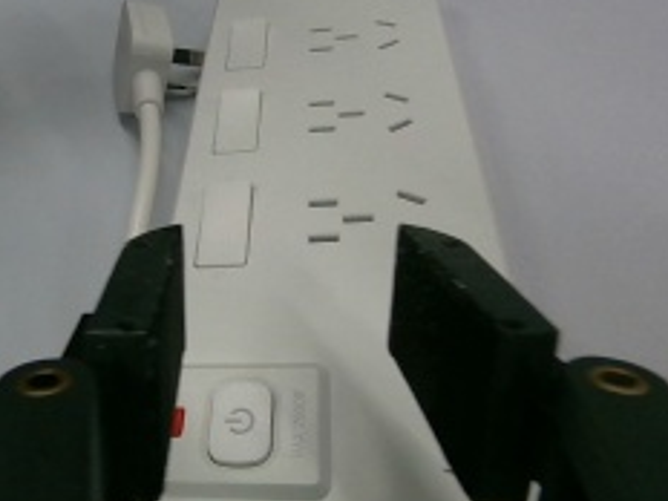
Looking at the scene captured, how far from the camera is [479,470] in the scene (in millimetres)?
78

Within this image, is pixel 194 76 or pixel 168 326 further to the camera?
pixel 194 76

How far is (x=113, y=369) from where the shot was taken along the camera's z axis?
0.069 metres

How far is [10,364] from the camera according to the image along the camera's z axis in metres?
0.170

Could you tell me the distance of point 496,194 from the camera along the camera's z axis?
0.204 metres

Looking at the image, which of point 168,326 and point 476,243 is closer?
point 168,326

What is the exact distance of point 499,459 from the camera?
0.077 m

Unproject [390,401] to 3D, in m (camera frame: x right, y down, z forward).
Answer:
(0.011, 0.031, 0.135)

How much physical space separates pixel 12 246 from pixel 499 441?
17.9 cm

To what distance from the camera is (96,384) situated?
0.065m

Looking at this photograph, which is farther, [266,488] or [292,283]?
[292,283]

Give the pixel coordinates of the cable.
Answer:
[145,159]

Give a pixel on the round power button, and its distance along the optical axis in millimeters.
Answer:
(243, 416), 131 millimeters

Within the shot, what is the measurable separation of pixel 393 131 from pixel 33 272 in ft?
0.401

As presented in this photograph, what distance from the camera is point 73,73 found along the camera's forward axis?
0.870 feet

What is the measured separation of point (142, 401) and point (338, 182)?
11.5 centimetres

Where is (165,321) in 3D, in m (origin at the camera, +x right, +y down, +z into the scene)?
(-0.021, 0.009, 0.078)

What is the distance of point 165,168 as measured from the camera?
22.0 centimetres

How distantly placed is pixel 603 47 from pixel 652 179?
0.072m
